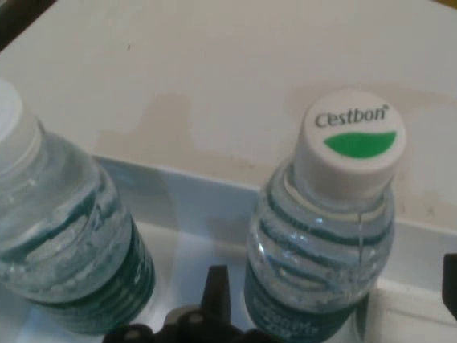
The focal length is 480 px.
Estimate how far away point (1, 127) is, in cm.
14.3
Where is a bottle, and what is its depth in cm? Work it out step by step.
Pixel: (320, 240)
Edges: (258, 197), (392, 239)
Size in pixels = √((392 - 258)² + (239 - 197)²) = 140 px
Physical size ≈ 5.5 cm
Depth = focal length × physical size / size in pixels = 480 × 5.5 / 140 = 18.9 cm
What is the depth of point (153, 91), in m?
0.406
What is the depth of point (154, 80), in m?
0.412
